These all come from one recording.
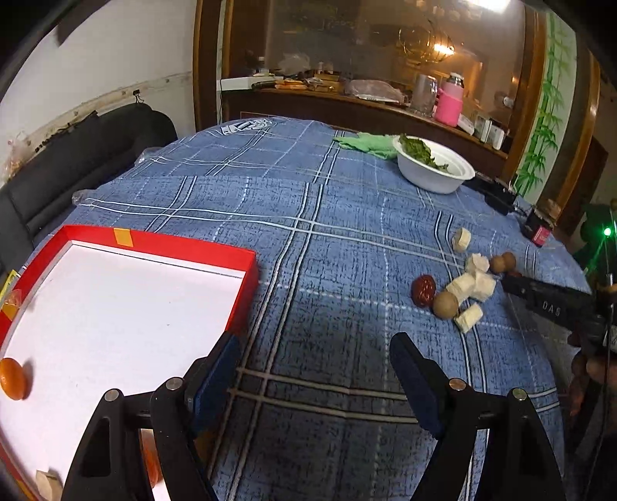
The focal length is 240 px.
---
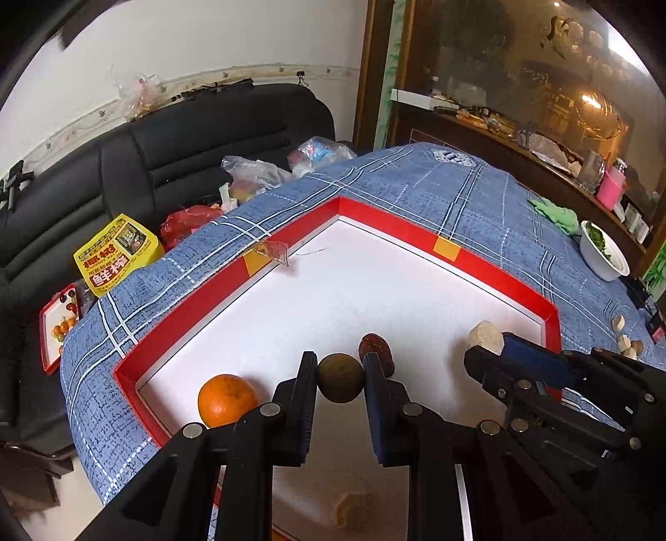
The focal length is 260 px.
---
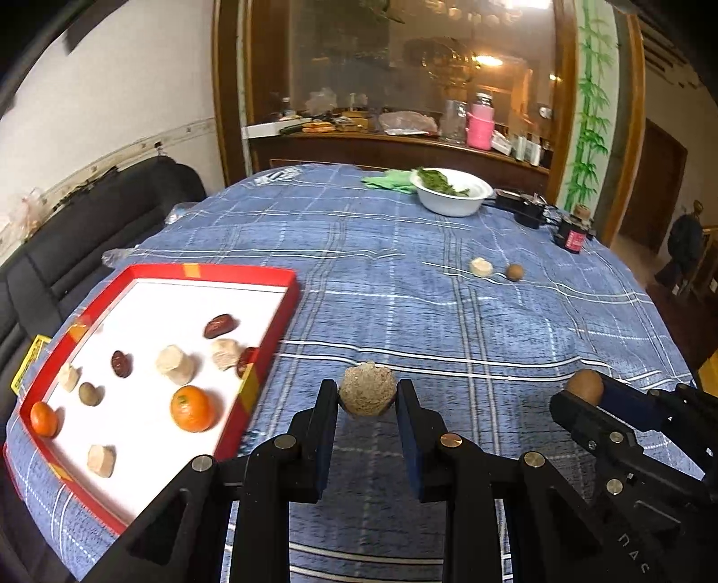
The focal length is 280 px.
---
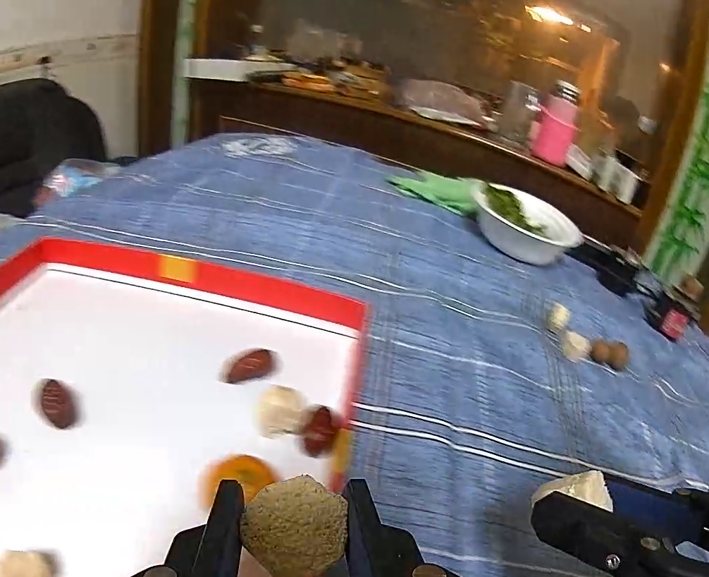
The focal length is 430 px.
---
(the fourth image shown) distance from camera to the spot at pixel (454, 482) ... 21 centimetres.
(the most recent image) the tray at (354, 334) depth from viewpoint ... 29 centimetres.
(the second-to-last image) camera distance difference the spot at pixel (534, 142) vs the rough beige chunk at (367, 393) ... 46 centimetres.
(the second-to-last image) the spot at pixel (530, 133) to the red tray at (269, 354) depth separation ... 44 centimetres.
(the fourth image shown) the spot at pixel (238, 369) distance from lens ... 23 centimetres.
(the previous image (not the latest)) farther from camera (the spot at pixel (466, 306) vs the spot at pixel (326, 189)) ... The spot at pixel (326, 189).
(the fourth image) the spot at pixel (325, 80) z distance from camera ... 98 centimetres.
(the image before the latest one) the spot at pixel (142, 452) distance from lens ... 14 centimetres.
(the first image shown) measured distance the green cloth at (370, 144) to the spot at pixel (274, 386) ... 46 centimetres.
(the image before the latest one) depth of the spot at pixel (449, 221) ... 42 centimetres.
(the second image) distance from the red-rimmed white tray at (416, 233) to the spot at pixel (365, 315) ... 11 centimetres.
